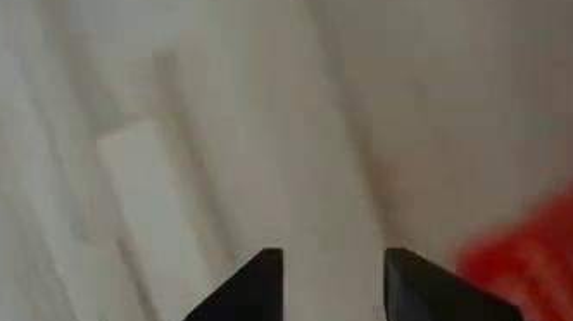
Input: Depth reading at point (461, 71)?
Output: around 0.191 m
Input: Let me know the depth of point (54, 28).
Output: around 0.277 m
Input: For my depth test, please say which of point (351, 192) and point (516, 37) is the farther object.
Output: point (351, 192)
Input: Where along the depth axis is point (318, 247), counting from the camera?
Output: around 0.235 m
Input: Could you estimate how far point (325, 278) is from the camera?
Output: around 0.237 m
